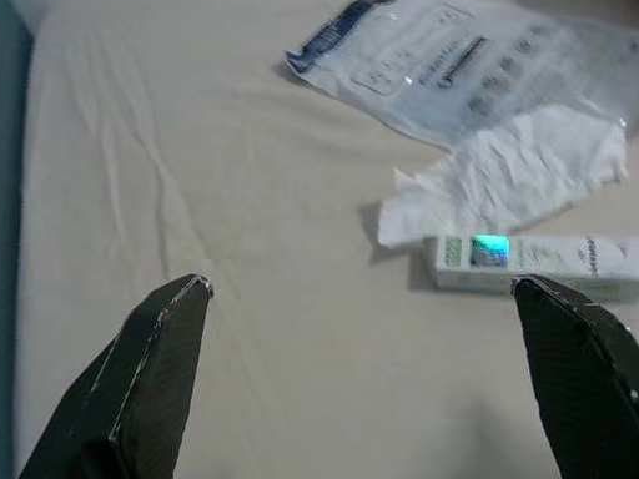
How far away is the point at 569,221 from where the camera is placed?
36.8cm

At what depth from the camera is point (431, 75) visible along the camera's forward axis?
49.2cm

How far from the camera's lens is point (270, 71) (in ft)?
1.83

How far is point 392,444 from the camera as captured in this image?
0.31 metres

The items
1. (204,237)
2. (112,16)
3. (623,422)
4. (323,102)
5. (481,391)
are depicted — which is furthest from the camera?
(112,16)

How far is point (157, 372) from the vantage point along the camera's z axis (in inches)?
3.15

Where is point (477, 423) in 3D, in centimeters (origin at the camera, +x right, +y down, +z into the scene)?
(9.4, 11.0, 30.6)

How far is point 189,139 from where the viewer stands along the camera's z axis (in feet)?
1.71

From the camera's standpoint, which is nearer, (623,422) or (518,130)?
(623,422)

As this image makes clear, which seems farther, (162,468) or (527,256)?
(527,256)

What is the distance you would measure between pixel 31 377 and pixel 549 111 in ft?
1.48

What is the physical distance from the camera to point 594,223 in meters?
0.36

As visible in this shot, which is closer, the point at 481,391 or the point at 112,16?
the point at 481,391

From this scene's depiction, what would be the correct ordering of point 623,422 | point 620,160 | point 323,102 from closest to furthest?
point 623,422 < point 620,160 < point 323,102

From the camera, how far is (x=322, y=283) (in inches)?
15.16

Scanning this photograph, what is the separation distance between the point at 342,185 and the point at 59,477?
0.39m

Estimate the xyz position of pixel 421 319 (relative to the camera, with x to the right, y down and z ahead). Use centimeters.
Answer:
(6.9, 5.5, 35.2)

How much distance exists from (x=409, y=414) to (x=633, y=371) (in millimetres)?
259

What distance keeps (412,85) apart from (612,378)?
452mm

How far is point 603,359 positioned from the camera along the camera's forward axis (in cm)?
7.6

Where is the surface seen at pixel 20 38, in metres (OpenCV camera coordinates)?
(-0.406, -0.274, 0.702)

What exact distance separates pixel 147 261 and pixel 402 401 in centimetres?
23.8

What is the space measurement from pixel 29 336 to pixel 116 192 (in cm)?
15.2
